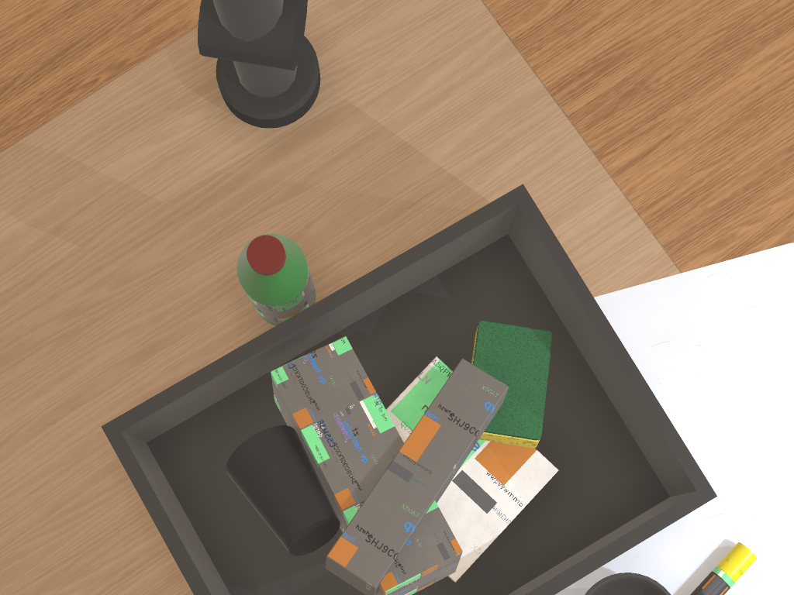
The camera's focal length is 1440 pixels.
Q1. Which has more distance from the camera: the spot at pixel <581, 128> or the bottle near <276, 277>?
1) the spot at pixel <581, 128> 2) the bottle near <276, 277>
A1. 1) the spot at pixel <581, 128>

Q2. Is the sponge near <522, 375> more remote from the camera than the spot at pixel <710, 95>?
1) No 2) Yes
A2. 1) No

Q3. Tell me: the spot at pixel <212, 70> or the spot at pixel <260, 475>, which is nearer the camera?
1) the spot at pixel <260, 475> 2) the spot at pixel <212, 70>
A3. 1) the spot at pixel <260, 475>

